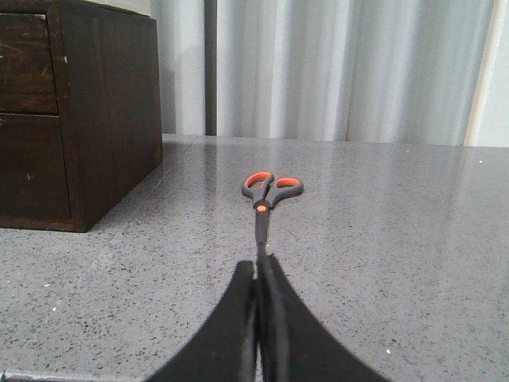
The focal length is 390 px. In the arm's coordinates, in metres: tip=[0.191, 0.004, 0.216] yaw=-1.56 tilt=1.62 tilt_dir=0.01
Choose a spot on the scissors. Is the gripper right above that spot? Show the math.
Scissors: at (266, 192)
Going straight down, the gripper lands: below the picture
Offset right in the picture ≈ 0.013 m
Offset up in the picture ≈ 0.365 m
Picture right, in the arm's axes = (cos(yaw), sin(yaw)) = (cos(-1.56), sin(-1.56)) = (0.011, -1.000)
Picture up, in the arm's axes = (-sin(yaw), cos(yaw)) = (1.000, 0.011)
Move = offset right × picture right + offset up × picture up = 0.013 × (0.011, -1.000) + 0.365 × (1.000, 0.011) = (0.365, -0.009) m
Goal = tip + move = (0.191, 0.004) + (0.365, -0.009) = (0.556, -0.005) m
Length of the move = √(0.365² + (-0.009)²) = 0.365 m
Lined up (within 0.02 m)? 0.365 ≥ 0.02, so no
